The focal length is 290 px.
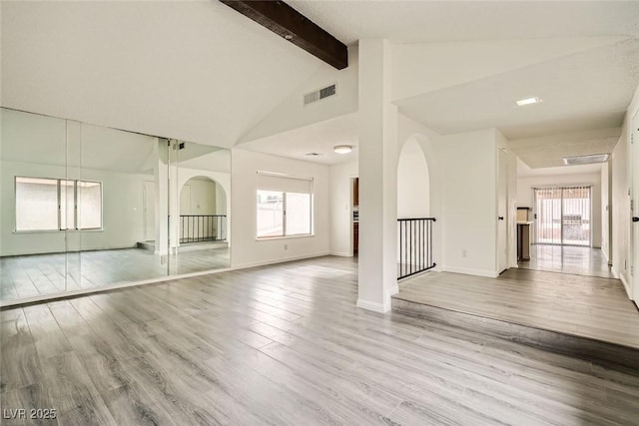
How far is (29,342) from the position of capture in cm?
261

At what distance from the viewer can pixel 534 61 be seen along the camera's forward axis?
252 cm

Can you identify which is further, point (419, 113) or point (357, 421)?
point (419, 113)

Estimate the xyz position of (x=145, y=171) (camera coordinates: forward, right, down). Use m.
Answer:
(4.92, -3.00, -0.72)

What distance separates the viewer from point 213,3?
3.13 m

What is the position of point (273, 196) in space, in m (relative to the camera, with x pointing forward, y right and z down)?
(7.04, -1.14, -0.42)

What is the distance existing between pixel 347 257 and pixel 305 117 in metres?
4.11

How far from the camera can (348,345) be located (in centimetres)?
254

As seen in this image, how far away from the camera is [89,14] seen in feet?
9.66

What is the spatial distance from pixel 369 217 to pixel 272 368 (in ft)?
6.45

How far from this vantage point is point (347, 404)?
1.76 m

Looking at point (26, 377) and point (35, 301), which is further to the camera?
point (35, 301)

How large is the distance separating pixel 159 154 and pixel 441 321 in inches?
201

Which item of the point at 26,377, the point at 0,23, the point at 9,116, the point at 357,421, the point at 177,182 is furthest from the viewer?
the point at 177,182

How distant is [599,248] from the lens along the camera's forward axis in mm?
8422

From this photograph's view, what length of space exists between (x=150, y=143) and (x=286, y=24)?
3321 millimetres

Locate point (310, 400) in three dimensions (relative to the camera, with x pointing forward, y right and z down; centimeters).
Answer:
(180, -6, 118)

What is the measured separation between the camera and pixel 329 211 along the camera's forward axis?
8078mm

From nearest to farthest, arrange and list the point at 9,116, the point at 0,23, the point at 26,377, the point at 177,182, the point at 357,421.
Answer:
1. the point at 357,421
2. the point at 26,377
3. the point at 0,23
4. the point at 9,116
5. the point at 177,182

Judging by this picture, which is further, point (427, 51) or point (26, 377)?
point (427, 51)

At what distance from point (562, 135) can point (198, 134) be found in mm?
6140

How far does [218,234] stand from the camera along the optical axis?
19.5ft

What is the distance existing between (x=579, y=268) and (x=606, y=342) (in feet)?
12.2
